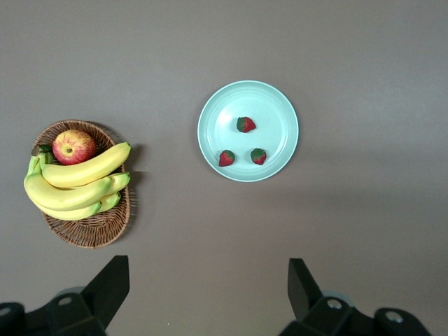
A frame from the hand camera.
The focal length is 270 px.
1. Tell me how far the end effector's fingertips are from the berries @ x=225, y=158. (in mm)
I estimate 388 millimeters.
